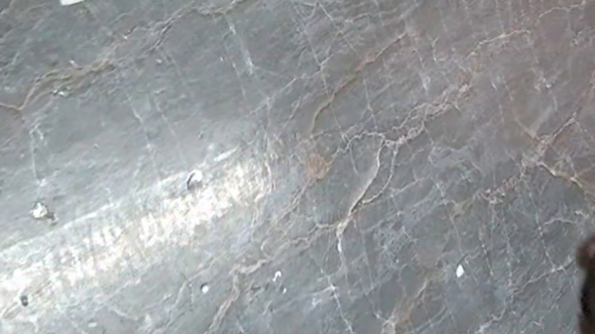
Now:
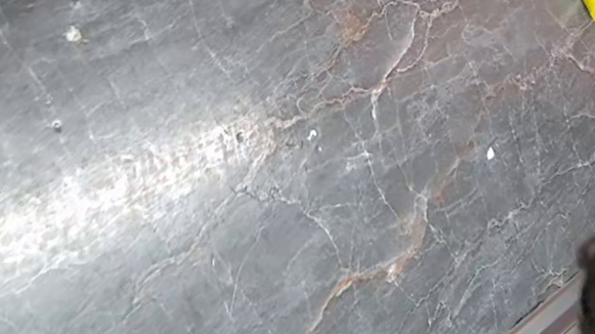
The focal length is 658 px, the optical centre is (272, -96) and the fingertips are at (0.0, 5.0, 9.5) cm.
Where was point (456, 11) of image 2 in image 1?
[422, 135]
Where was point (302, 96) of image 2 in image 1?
[267, 240]
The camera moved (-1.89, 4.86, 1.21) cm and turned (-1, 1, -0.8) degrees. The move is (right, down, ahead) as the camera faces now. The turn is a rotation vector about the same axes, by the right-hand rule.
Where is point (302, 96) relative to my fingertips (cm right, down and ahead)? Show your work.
In image 1: (267, 240)
Lens distortion: small, but non-square pixels can throw off triangulation
Depth by eye: about 23.5 cm
Right of the camera: about 1.1 cm
Down from the camera: about 6.4 cm
From the fingertips = (right, down, depth) - fingertips = (1.1, 6.4, 23.5) - (0.0, 5.0, 9.5) = (1.1, 1.4, 14.0) cm
Would the fingertips close on that exact spot? no
